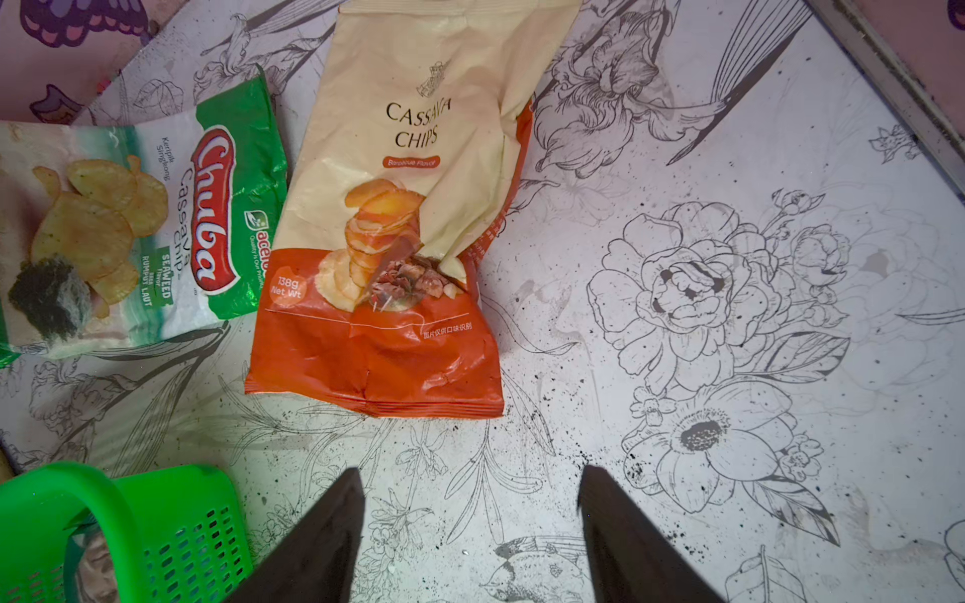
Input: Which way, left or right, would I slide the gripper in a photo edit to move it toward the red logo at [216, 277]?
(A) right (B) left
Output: (B) left
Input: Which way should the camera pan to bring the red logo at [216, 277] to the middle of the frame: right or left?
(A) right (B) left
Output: (B) left
